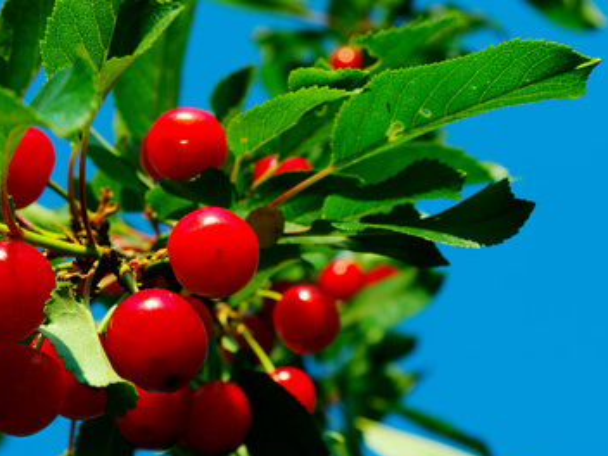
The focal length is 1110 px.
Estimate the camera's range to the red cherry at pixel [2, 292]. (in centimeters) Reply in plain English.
I'd say 19.9 cm.

